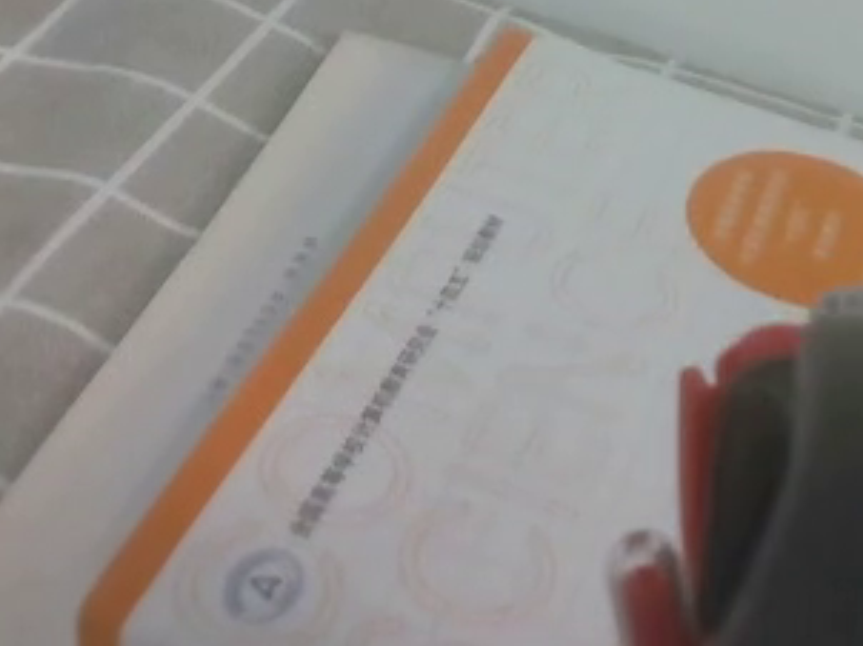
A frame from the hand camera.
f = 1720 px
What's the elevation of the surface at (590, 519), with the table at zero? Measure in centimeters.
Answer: About 2.0 centimetres.
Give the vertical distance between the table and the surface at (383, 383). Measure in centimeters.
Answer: About 2.0 centimetres.
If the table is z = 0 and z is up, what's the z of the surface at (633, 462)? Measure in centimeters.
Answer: About 2.0 centimetres.
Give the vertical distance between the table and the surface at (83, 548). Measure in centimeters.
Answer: About 0.0 centimetres.
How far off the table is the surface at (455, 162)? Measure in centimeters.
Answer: About 2.1 centimetres.
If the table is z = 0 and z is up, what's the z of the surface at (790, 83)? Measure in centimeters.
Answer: About 0.0 centimetres.
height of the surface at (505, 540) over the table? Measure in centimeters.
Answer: About 2.0 centimetres.
